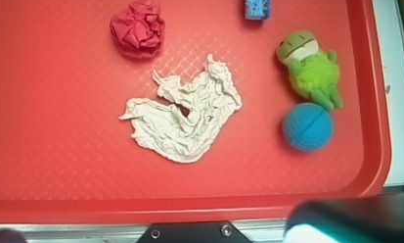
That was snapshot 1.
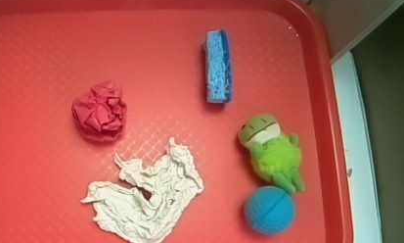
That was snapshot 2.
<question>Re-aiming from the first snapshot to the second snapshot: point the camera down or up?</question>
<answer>up</answer>
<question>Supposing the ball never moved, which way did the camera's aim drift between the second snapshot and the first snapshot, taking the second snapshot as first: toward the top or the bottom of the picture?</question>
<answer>the bottom</answer>
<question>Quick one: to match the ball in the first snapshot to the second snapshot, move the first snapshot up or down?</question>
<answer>down</answer>
